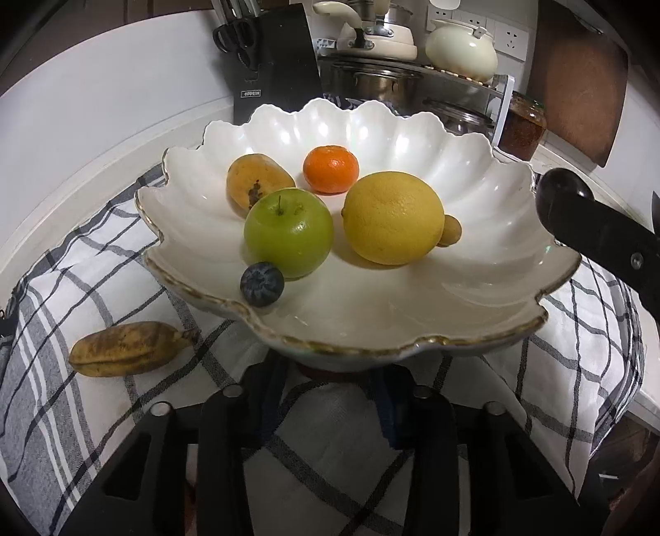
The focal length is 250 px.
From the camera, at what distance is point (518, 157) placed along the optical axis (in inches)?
14.31

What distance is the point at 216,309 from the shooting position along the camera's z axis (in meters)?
0.08

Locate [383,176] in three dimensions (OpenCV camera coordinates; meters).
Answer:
(0.031, -0.056, 0.127)

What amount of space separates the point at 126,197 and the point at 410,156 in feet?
1.08

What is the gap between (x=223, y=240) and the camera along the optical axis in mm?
152

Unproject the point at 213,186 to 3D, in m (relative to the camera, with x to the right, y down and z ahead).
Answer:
(-0.087, -0.073, 0.172)

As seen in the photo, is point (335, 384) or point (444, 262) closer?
point (335, 384)

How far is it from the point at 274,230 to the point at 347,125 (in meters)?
0.19

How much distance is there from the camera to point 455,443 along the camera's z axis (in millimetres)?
53

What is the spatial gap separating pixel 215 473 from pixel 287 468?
59 millimetres

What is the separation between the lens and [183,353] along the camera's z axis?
0.12 m

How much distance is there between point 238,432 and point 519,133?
1.940 feet

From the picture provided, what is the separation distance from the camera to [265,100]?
300 mm

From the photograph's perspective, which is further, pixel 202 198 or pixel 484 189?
pixel 484 189

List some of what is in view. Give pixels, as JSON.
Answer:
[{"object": "small red fruit", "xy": [325, 373]}]

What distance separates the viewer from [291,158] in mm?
224

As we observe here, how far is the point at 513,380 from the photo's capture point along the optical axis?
11.2 centimetres

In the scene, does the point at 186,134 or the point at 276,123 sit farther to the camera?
the point at 186,134
